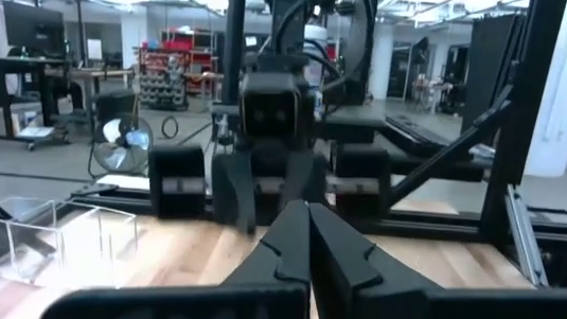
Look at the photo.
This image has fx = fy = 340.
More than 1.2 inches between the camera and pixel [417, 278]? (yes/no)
Yes
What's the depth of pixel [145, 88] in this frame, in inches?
About 178.7 inches.
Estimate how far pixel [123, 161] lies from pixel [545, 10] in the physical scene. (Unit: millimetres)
Straight line: 3029 millimetres.
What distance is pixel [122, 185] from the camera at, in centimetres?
67.0 centimetres.
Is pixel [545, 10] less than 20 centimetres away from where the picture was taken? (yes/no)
No
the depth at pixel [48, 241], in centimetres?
Roughly 41.5 centimetres from the viewpoint.
